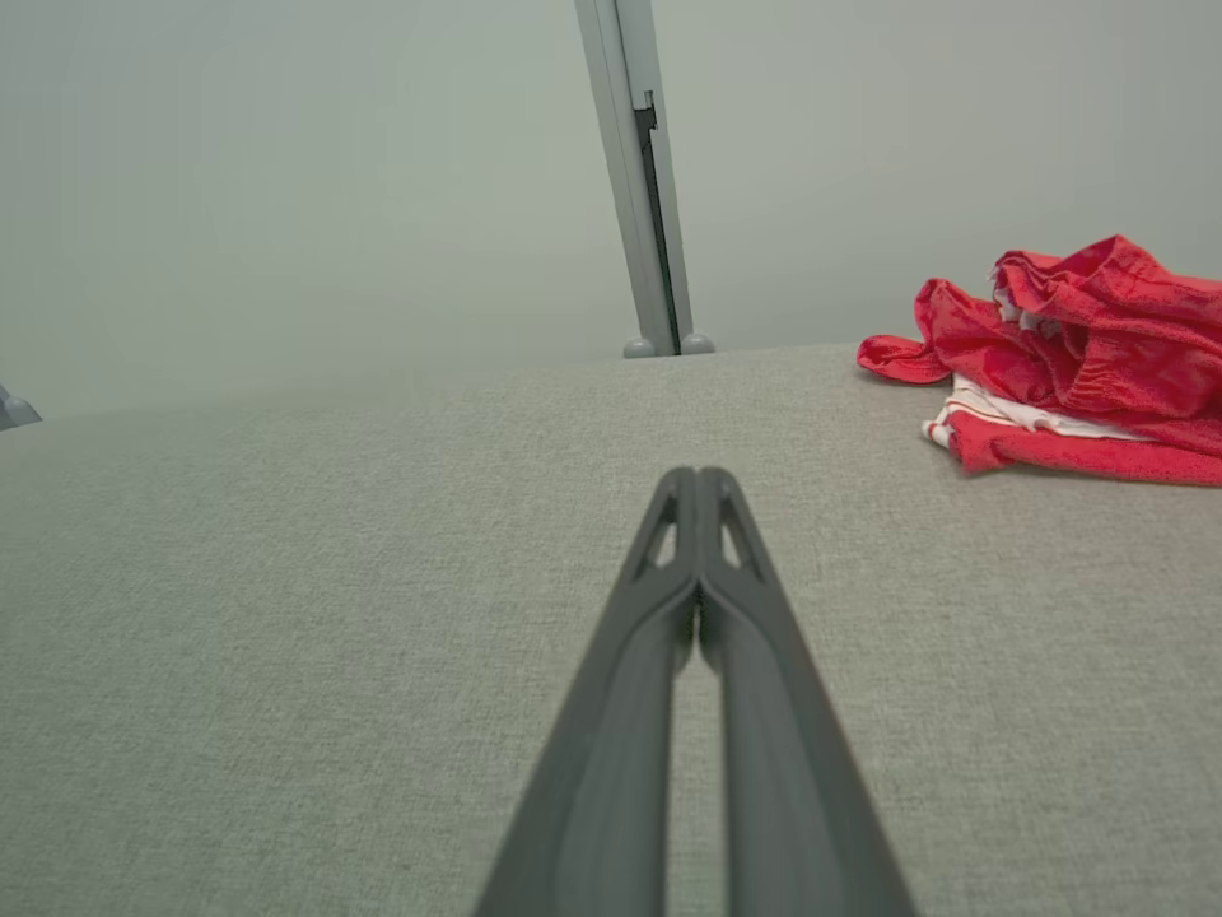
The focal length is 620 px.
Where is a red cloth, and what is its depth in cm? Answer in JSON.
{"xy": [1208, 364], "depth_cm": 26.4}
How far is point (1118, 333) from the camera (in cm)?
27.2
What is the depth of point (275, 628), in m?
0.264
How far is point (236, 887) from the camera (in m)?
0.187
